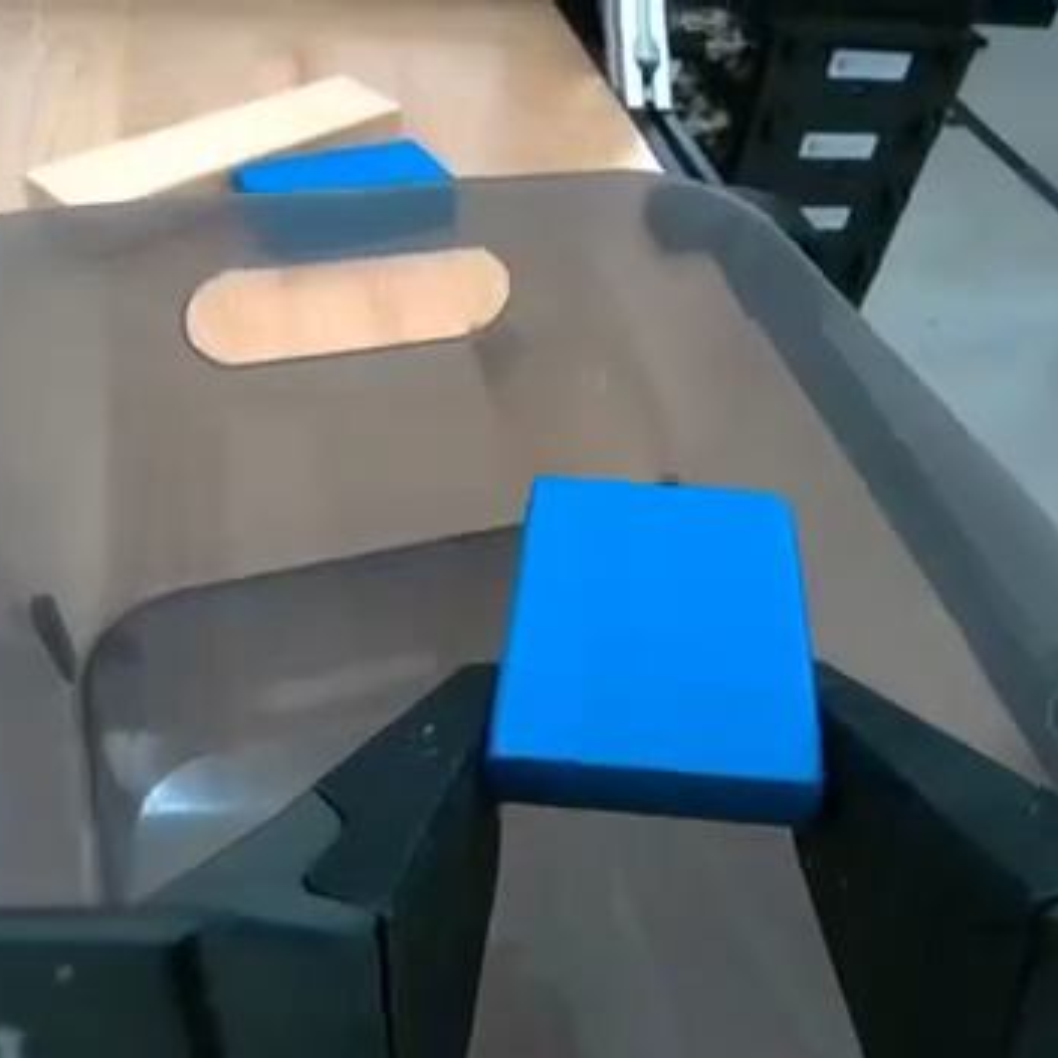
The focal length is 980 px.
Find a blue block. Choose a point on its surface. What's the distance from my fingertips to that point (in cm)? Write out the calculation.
Where the fingertips would meet: at (632, 724), depth ≈ 11.0 cm
Blue block: at (658, 721), depth ≈ 9.0 cm
Ahead = object depth - fingertip depth = 9.0 - 11.0 = -2.0 cm
Right of the fingertips ≈ 0.1 cm
Down from the fingertips ≈ -0.4 cm
Straight-line distance = √(ahead² + right² + down²) = √((-2.0)² + 0.1² + (-0.4)²) = 2.0 cm
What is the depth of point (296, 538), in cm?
20.0
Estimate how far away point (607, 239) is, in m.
0.181
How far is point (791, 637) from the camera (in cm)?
9.7
